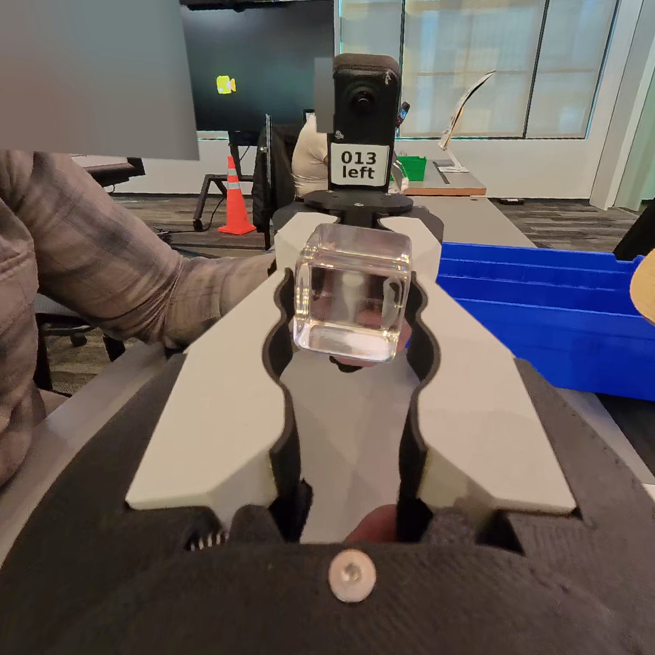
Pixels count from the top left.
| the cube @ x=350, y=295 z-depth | 0.131 metres |
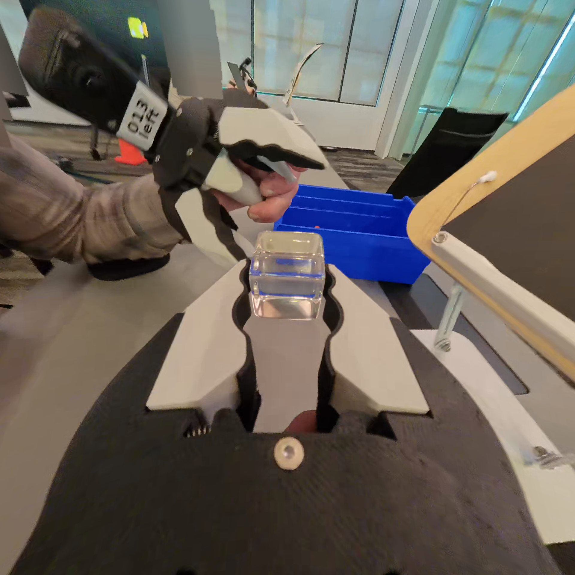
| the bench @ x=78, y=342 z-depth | 0.308 metres |
